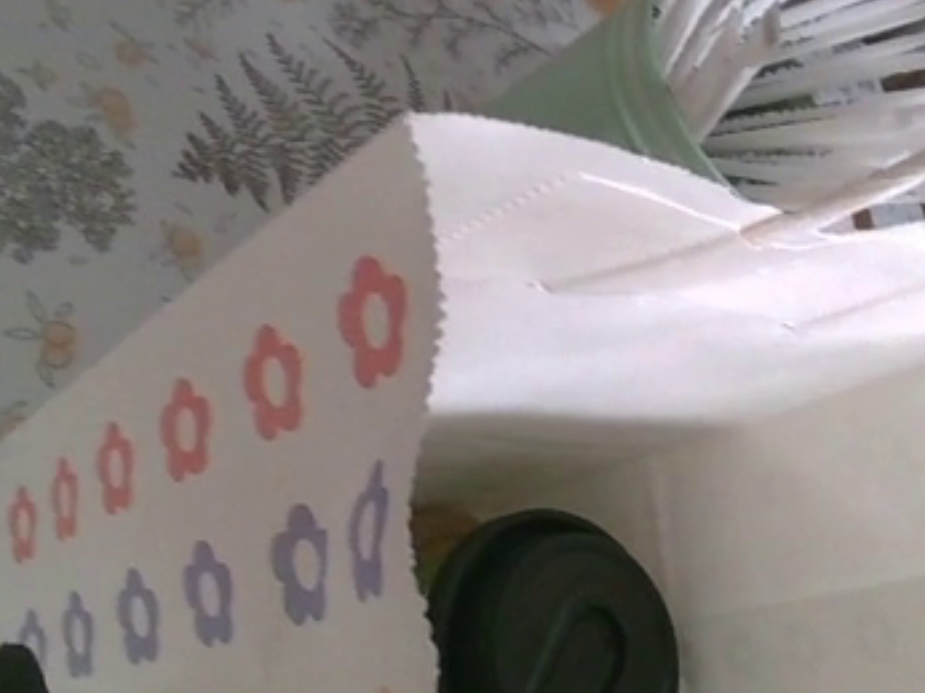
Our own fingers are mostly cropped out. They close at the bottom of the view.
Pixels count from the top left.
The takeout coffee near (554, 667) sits 20 centimetres from the gripper's fingertips.
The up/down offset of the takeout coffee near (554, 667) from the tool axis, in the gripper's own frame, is 14 centimetres down.
